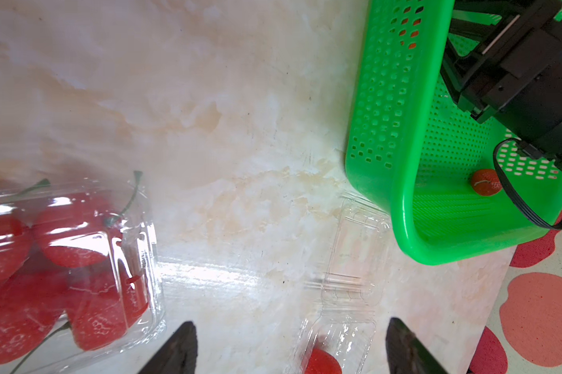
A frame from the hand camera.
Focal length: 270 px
Operator: Report the distance the container at pixel <38, 292> lies ahead of the fingertips along the gripper's heading. (in m) Just the number.
Robot: 0.033
Operator: Am I to the right of the container at pixel <38, 292>, meaning I should slide left? Write 1 for yes and 0 for no.
Robot: 1
